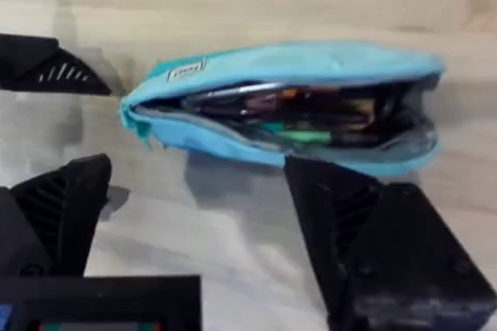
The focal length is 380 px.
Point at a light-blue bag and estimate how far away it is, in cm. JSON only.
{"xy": [329, 64], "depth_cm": 24.3}
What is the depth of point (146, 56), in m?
0.375
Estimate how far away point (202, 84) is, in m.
0.267
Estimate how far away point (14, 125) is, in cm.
42.6
